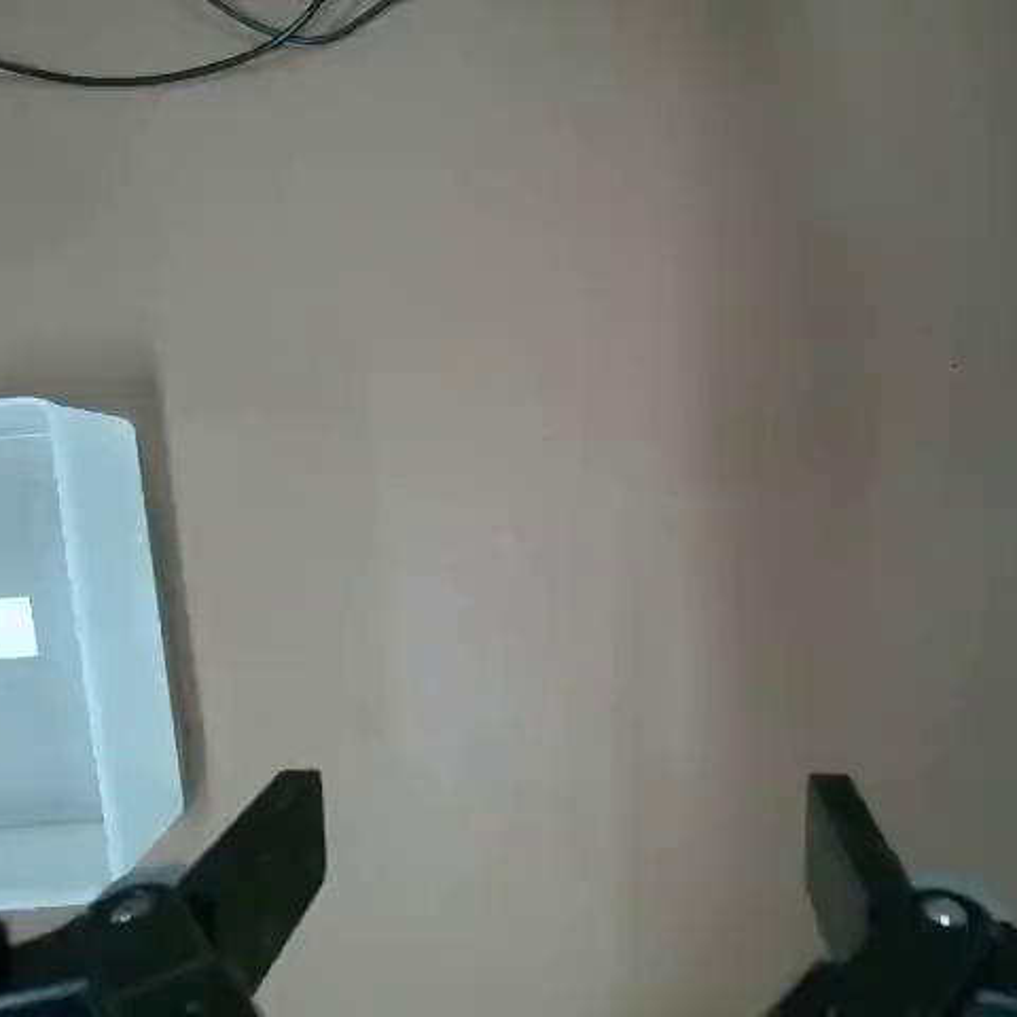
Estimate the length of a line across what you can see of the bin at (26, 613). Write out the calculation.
Real size ≈ 32.1 cm
Edge pixels: (57, 405), (57, 903)
Size in the image = 903 - 405 = 498 px
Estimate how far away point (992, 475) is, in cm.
60.0
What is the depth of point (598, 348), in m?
0.59
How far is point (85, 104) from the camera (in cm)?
58.4
